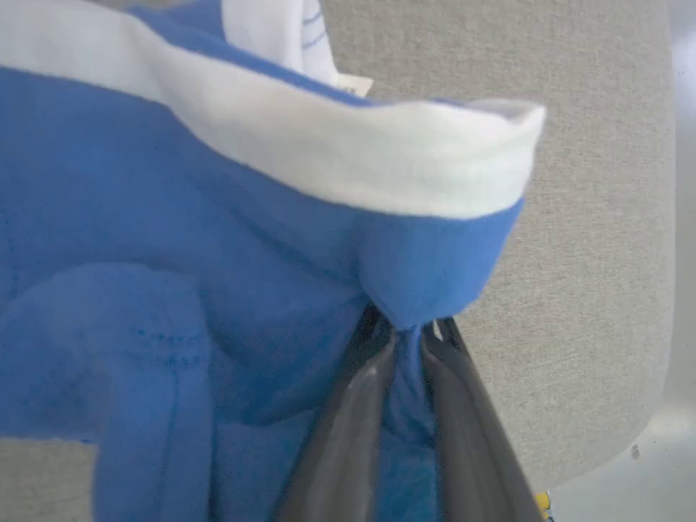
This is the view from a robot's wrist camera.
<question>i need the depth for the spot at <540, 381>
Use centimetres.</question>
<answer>17.8 cm</answer>
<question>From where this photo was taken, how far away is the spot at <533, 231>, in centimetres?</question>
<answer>16.9 cm</answer>
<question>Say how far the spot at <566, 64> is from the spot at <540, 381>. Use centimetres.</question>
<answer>16.4 cm</answer>
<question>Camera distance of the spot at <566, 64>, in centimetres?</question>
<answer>16.6 cm</answer>
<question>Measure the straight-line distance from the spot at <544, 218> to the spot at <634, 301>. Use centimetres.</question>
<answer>8.6 cm</answer>
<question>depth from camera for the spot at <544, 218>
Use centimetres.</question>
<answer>16.9 cm</answer>
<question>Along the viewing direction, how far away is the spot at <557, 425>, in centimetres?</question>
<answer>18.1 cm</answer>
